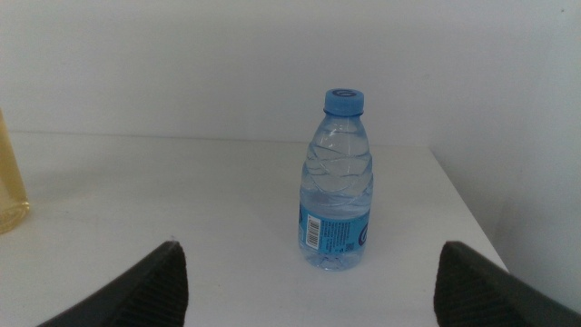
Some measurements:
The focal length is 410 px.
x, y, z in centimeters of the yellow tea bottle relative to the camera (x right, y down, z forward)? (-28.2, 4.2, 43.0)
